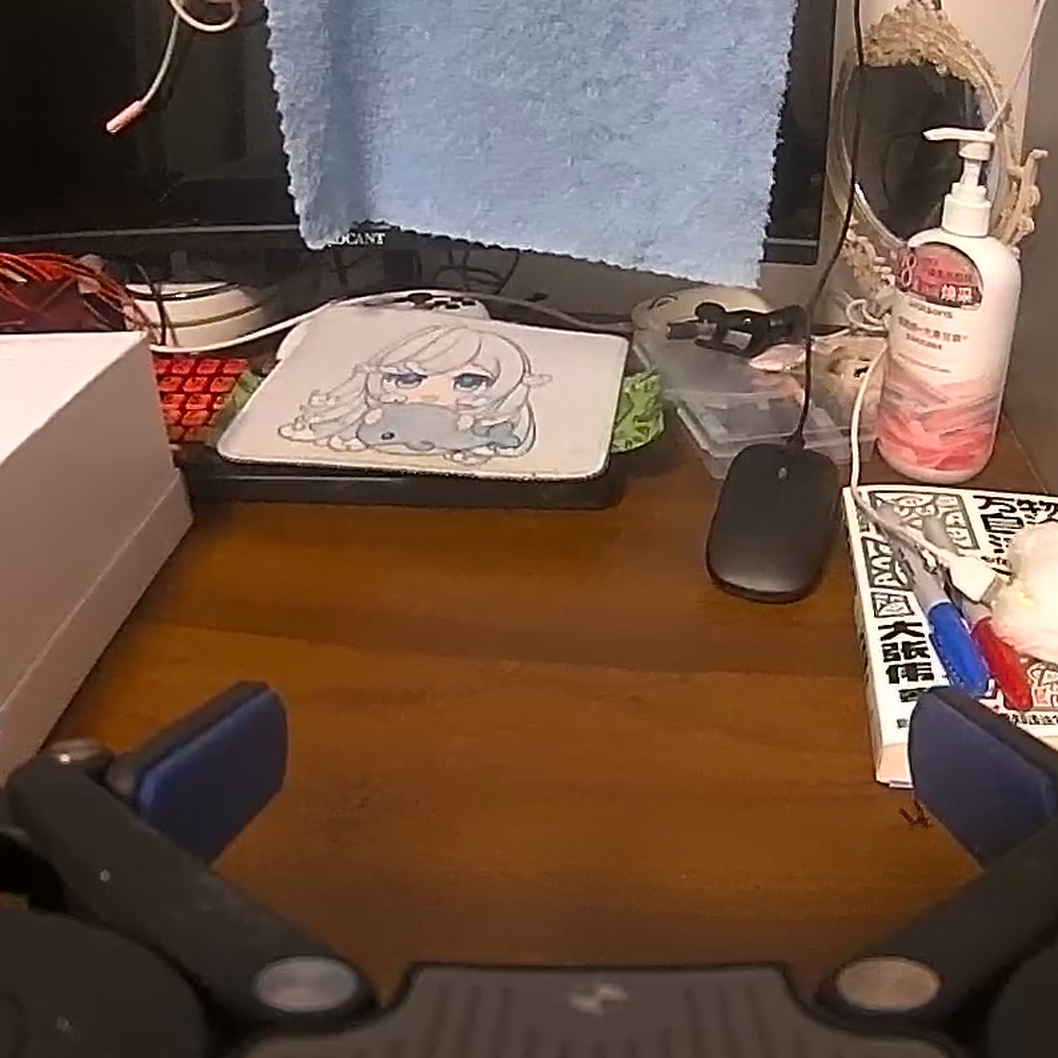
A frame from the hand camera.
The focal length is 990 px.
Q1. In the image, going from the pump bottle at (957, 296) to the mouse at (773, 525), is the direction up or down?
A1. down

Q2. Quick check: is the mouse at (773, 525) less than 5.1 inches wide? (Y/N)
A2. Y

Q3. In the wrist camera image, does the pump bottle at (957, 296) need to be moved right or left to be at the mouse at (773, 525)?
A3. left

